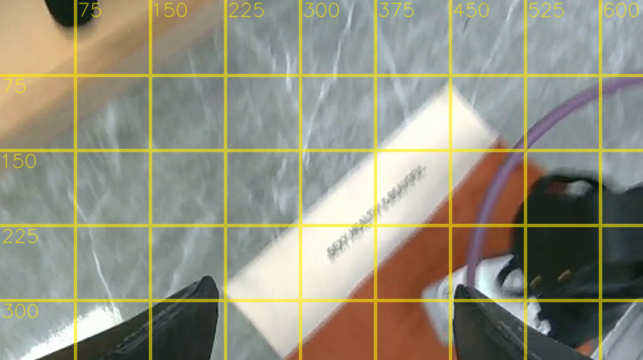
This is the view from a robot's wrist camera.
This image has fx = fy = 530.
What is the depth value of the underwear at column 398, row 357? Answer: Approximately 445mm
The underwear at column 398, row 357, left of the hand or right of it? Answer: Right
